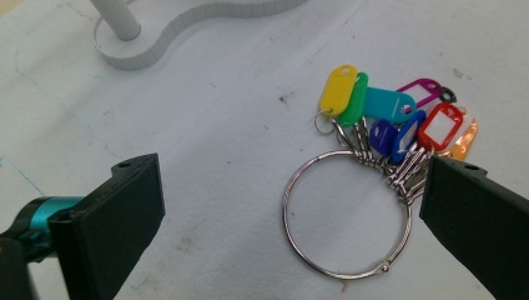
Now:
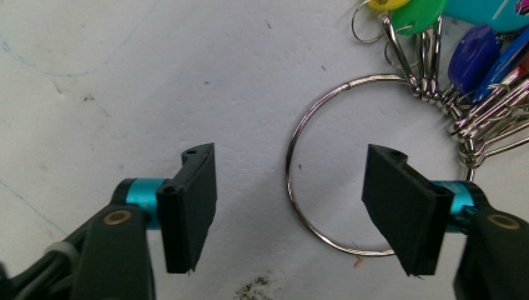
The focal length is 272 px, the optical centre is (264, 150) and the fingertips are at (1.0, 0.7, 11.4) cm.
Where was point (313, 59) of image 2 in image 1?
[295, 145]
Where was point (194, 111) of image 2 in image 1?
[220, 181]
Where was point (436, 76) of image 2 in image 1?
[370, 149]
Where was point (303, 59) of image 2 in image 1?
[288, 145]
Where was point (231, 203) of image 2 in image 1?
[245, 243]
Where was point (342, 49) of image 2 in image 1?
[312, 138]
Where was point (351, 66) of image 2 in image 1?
[318, 148]
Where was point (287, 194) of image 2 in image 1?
[286, 235]
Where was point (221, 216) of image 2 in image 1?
[238, 255]
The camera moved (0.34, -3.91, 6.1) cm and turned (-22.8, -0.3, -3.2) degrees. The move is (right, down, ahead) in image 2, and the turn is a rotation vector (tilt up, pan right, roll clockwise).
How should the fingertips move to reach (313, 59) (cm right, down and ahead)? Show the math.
Match in image 1: (295, 145)
Lens distortion: small
With the camera's turn undone = (295, 145) rotated by (22.8, 0.3, 3.2) degrees = (303, 32)
Disparity in y = 32 - 59 = -27 px
Pixels from centre = 32 - 150 = -118 px
Depth = (focal length * move down - pixels from centre * move ahead) / disparity = (272 * (-3.91) - (-118) * 6.1) / (-27) = (-1063.52 - (-719.8)) / (-27) = -343.72 / (-27) = 12.7 cm
Right of the camera = (x - centre x) * depth / focal length = (313 - 264) * 12.7 / 272 = 2.3 cm
Down from the camera = (y - centre y) * depth / focal length = (59 - 150) * 12.7 / 272 = -4.2 cm
Offset = (right, down, depth) - fingertips = (2.3, -4.2, 12.7) - (1.0, 0.7, 11.4) = (1.3, -4.9, 1.3) cm
Between the fingers? no
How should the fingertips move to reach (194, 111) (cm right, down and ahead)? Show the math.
Match in image 1: (220, 181)
Lens distortion: small
With the camera's turn undone = (220, 181) rotated by (22.8, 0.3, 3.2) degrees = (221, 68)
Disparity in y = 68 - 111 = -43 px
Pixels from centre = 68 - 150 = -82 px
Depth = (focal length * move down - pixels from centre * move ahead) / disparity = (272 * (-3.91) - (-82) * 6.1) / (-43) = (-1063.52 - (-500.2)) / (-43) = -563.32 / (-43) = 13.1 cm
Right of the camera = (x - centre x) * depth / focal length = (194 - 264) * 13.1 / 272 = -3.4 cm
Down from the camera = (y - centre y) * depth / focal length = (111 - 150) * 13.1 / 272 = -1.9 cm
Offset = (right, down, depth) - fingertips = (-3.4, -1.9, 13.1) - (1.0, 0.7, 11.4) = (-4.4, -2.6, 1.7) cm
Between the fingers? no
